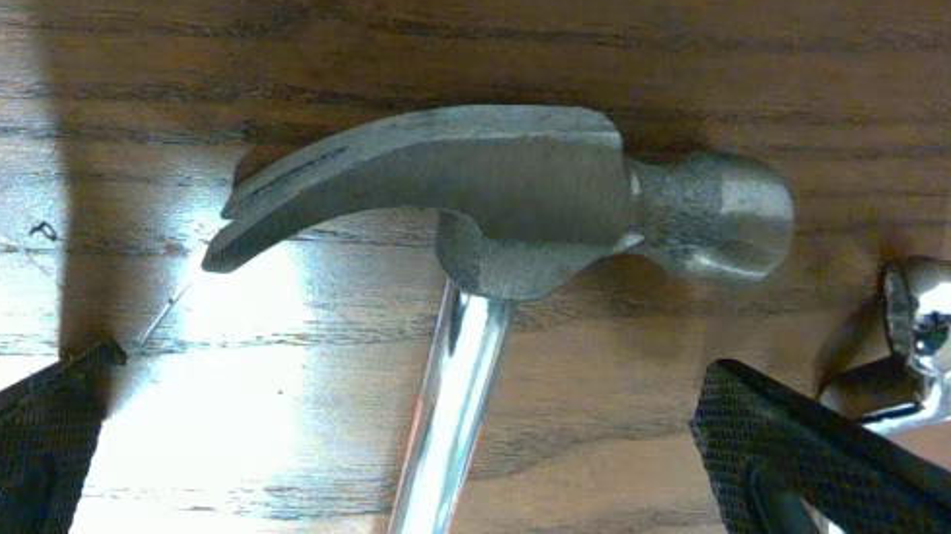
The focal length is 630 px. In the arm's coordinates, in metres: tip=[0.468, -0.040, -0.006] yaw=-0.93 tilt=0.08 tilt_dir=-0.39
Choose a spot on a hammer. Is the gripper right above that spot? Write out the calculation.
Hammer: pixel (548, 204)
Where the gripper would land: (387, 392)
Offset right in the picture ~ 0.018 m
Offset up in the picture ~ 0.038 m
Picture right, in the arm's axes = (cos(yaw), sin(yaw)) = (cos(-0.93), sin(-0.93)) = (0.598, -0.802)
Picture up, in the arm's axes = (-sin(yaw), cos(yaw)) = (0.802, 0.598)
Move = offset right * picture right + offset up * picture up = 0.018 * (0.598, -0.802) + 0.038 * (0.802, 0.598) = (0.041, 0.008) m
Goal = tip + move = (0.468, -0.040) + (0.041, 0.008) = (0.509, -0.032) m
Distance to move = sqrt(0.041**2 + 0.008**2) = 0.042 m
Lined up (within 0.02 m)? 0.042 >= 0.02, so no
